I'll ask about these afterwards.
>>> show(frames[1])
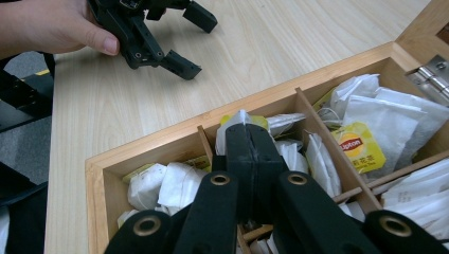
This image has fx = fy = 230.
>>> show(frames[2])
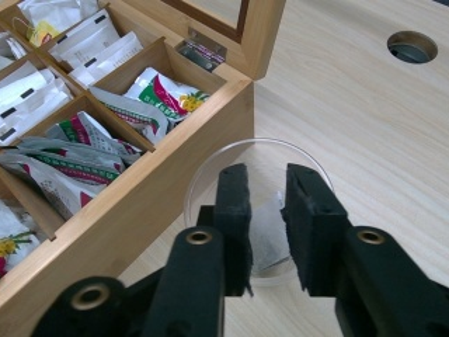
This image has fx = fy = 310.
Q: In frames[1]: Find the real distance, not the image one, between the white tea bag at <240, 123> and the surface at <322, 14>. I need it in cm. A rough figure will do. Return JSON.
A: {"result_cm": 25}
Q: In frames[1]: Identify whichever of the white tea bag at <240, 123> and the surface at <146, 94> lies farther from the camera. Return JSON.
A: {"result": "surface at <146, 94>"}
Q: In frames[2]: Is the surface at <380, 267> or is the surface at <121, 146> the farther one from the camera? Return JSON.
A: {"result": "surface at <121, 146>"}
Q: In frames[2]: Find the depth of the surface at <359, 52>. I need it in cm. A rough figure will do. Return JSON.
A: {"result_cm": 31}
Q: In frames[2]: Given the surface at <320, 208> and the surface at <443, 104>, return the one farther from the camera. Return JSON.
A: {"result": "surface at <443, 104>"}
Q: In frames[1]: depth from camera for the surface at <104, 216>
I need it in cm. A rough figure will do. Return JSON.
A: {"result_cm": 13}
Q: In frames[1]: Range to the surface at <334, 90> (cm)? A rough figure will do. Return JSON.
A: {"result_cm": 15}
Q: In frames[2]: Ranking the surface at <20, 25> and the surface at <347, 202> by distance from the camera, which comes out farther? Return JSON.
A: {"result": "surface at <20, 25>"}
